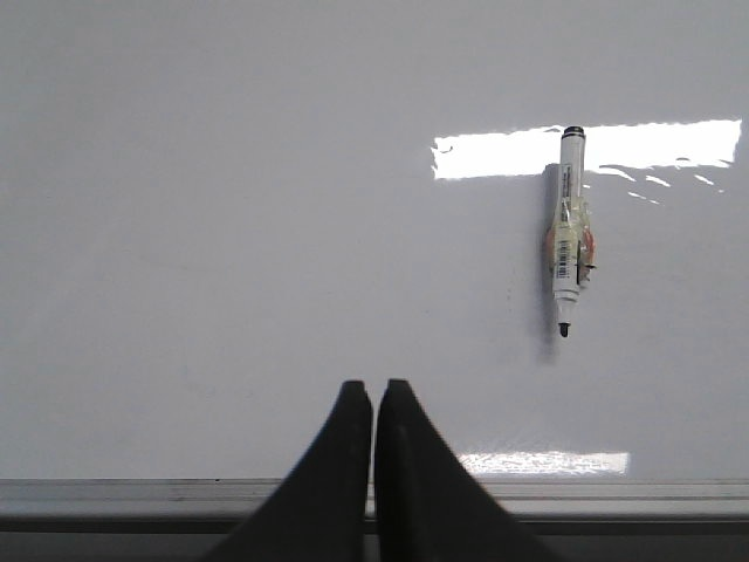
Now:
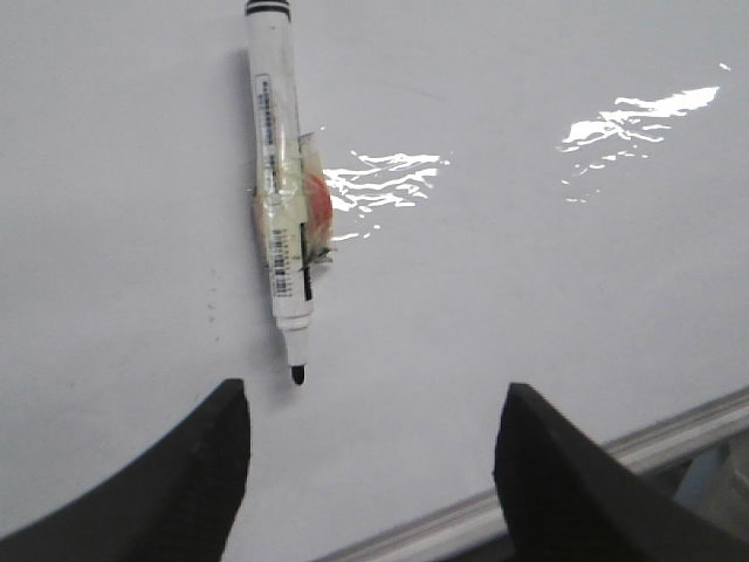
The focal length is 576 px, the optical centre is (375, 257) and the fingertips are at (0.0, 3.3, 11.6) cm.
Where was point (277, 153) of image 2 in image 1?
[571, 201]
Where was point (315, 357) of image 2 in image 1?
[575, 329]
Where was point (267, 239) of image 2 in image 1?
[556, 248]
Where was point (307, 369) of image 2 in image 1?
[570, 329]
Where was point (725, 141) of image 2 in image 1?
out of view
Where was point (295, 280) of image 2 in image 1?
[572, 269]
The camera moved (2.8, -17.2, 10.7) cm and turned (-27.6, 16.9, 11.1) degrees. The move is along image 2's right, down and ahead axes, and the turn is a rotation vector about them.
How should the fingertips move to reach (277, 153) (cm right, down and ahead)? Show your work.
Match in image 1: (571, 201)
Lens distortion: small
Corrected for the turn = (571, 201) rotated by (27.6, -16.9, -11.1) degrees = (366, -134)
Shift in y = -134 - 153 = -287 px
Pixels from centre = -134 - 257 = -391 px
Depth = (focal length * move down - pixels from centre * move ahead) / shift = (576 * (-17.2) - (-391) * 10.7) / (-287) = (-9907.2 - (-4183.7)) / (-287) = -5723.5 / (-287) = 19.9 cm
Right of the camera = (x - centre x) * depth / focal length = (277 - 375) * 19.9 / 576 = -3.4 cm
Down from the camera = (y - centre y) * depth / focal length = (153 - 257) * 19.9 / 576 = -3.6 cm
Offset = (right, down, depth) - fingertips = (-3.4, -3.6, 19.9) - (0.0, 3.3, 11.6) = (-3.4, -6.9, 8.3) cm
Would closing now pinch that exact spot? no
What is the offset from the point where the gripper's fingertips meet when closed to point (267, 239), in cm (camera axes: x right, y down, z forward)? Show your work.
Match in image 1: (556, 248)
Lens distortion: small
Corrected for the turn = (556, 248) rotated by (27.6, -16.9, -11.1) degrees = (356, -71)
Shift in y = -71 - 239 = -310 px
Pixels from centre = -71 - 257 = -328 px
Depth = (focal length * move down - pixels from centre * move ahead) / shift = (576 * (-17.2) - (-328) * 10.7) / (-310) = (-9907.2 - (-3509.6)) / (-310) = -6397.6 / (-310) = 20.6 cm
Right of the camera = (x - centre x) * depth / focal length = (267 - 375) * 20.6 / 576 = -3.9 cm
Down from the camera = (y - centre y) * depth / focal length = (239 - 257) * 20.6 / 576 = -0.6 cm
Offset = (right, down, depth) - fingertips = (-3.9, -0.6, 20.6) - (0.0, 3.3, 11.6) = (-3.9, -3.9, 9.0) cm
Would closing now pinch that exact spot? no
